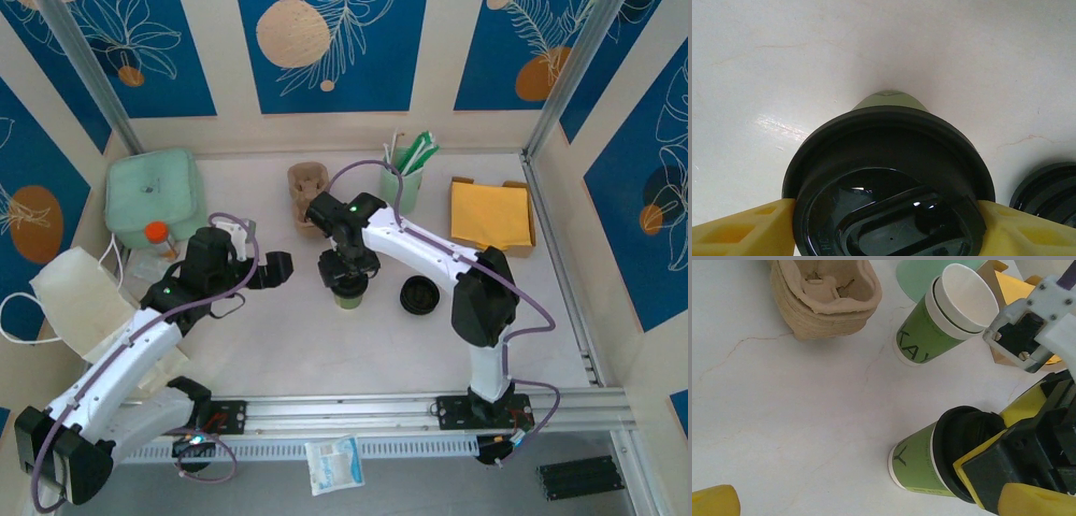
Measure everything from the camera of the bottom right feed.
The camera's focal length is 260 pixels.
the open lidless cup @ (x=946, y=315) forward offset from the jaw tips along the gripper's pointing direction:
23.5 centimetres
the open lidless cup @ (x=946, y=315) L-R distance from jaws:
Right by 9.0 centimetres
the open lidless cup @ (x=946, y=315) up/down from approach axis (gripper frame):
Up by 3.2 centimetres
